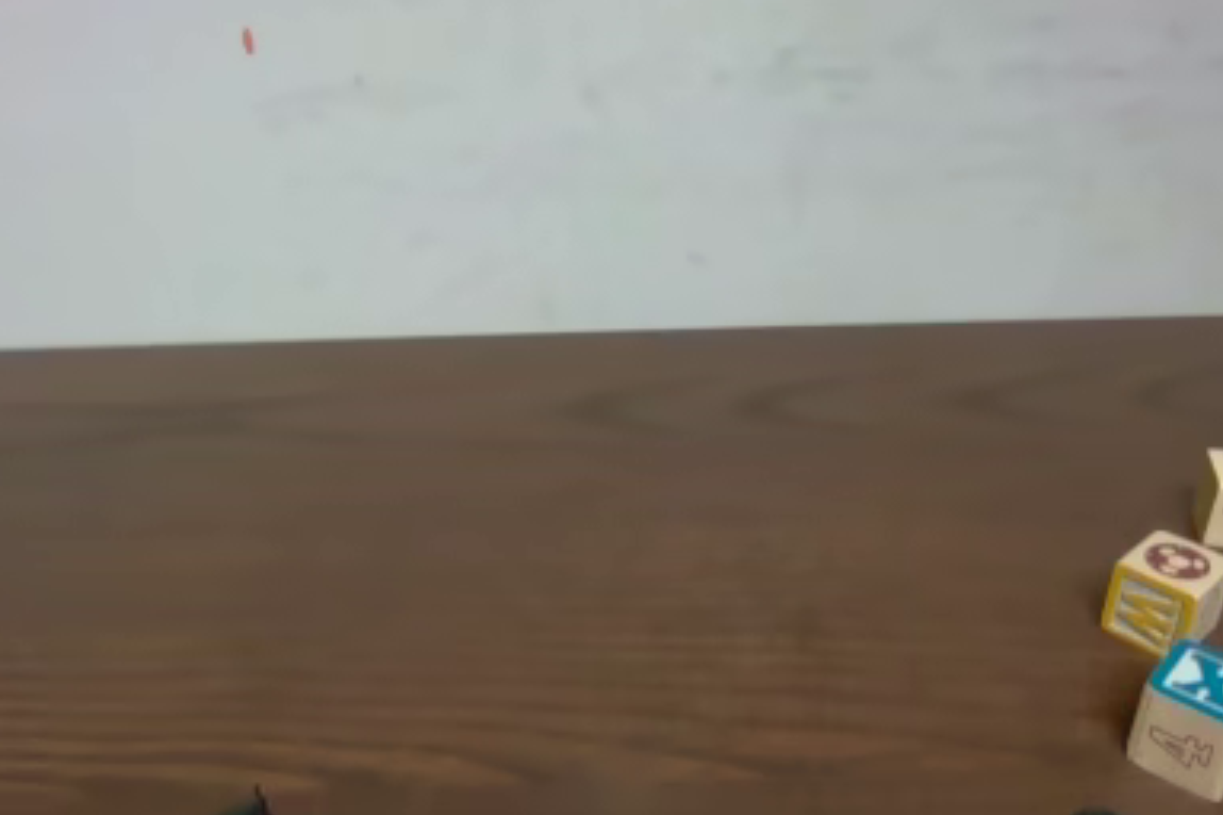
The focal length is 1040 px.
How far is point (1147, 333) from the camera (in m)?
0.587
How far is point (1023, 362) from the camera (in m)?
0.559
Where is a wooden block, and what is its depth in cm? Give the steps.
Pixel: (1167, 586)
Opposite edges: (1145, 646), (1189, 540)
Apparent size = sqrt((1189 - 1145)^2 + (646 - 540)^2) = 115 px
True size: about 4.0 cm
Depth = focal length * true size / apparent size = 1040 * 4.0 / 115 = 36.2 cm
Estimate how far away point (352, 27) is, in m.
0.524
